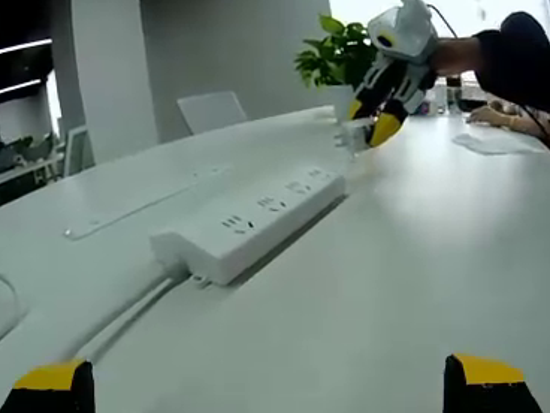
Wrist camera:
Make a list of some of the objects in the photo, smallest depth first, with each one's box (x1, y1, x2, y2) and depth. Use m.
1. white power strip: [151, 168, 345, 284]; 0.228 m
2. green potted plant: [294, 15, 375, 120]; 0.858 m
3. white office chair: [178, 91, 248, 135]; 1.444 m
4. white office chair: [63, 126, 94, 177]; 1.567 m

